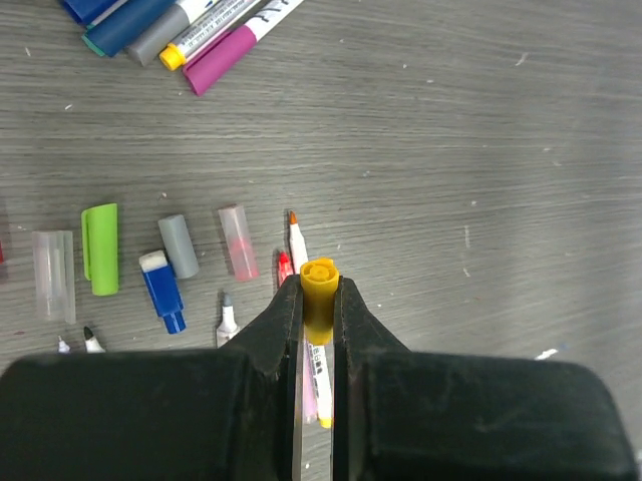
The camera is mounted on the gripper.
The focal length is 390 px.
Query: Determine whether point (528, 88) is positioned farther from the camera than point (570, 453). Reply YES or NO.
Result: YES
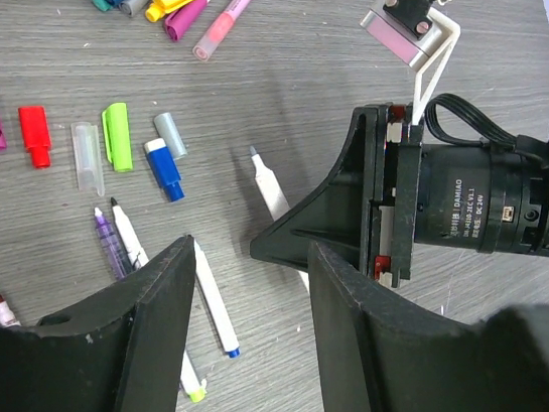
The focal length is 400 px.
Query: Determine whether point (468, 200) is positioned farther from the camera than point (431, 274). Reply YES or NO.
Result: NO
